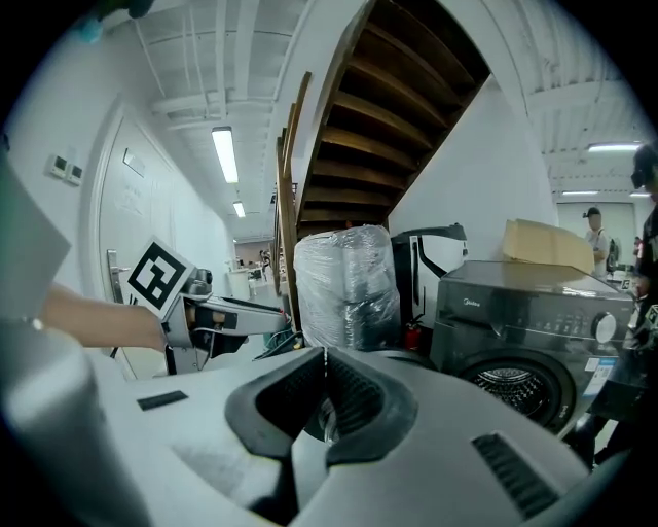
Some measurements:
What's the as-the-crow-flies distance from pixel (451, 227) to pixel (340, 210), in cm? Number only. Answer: 115.3
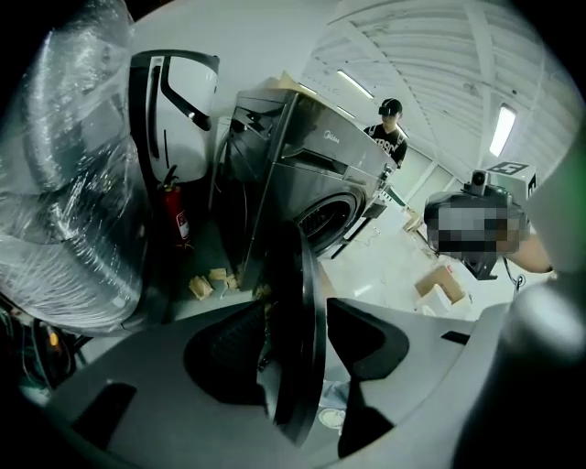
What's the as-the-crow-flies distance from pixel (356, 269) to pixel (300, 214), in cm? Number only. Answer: 157.1
